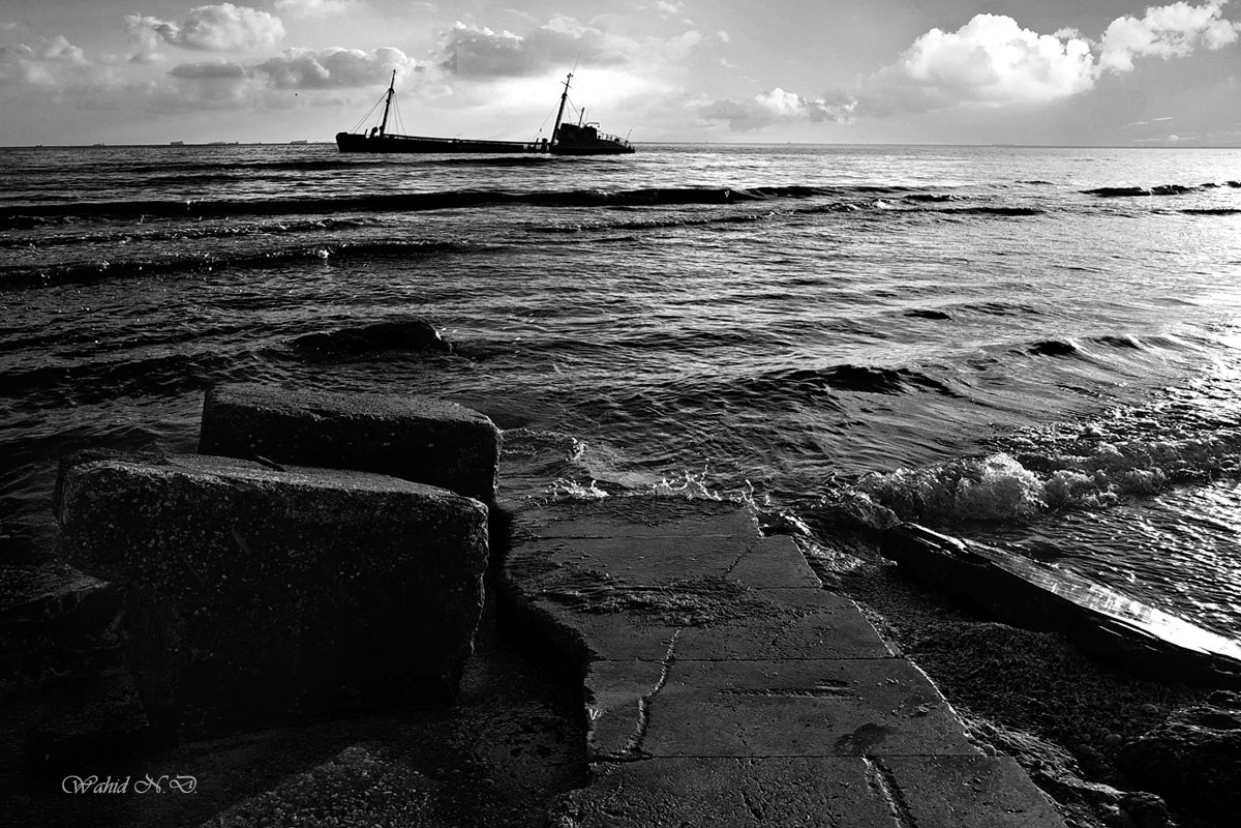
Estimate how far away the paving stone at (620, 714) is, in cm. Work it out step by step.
Edges: (625, 660), (625, 757)
Physical size ≈ 30.9 cm
Size in the image = 757 - 660 = 97 px
Focal length ≈ 840 px
Distance from the camera = focal length · physical size / size in the image = 840 · 30.9 / 97 = 267.6 cm
